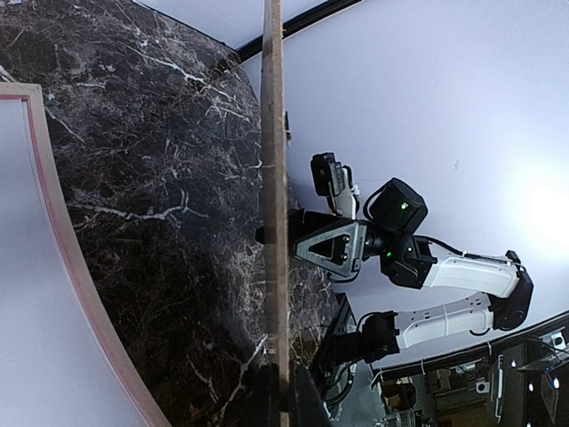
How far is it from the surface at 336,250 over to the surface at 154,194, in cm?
roughly 21.9 cm
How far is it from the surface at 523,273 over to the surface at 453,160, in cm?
roughly 32.9 cm
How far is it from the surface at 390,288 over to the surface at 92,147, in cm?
roughly 74.9 cm
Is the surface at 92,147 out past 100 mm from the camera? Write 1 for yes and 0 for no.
1
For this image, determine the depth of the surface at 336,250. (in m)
It's roughly 0.345 m from the lens.
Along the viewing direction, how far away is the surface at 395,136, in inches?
The surface at 395,136 sits about 27.2 in away.
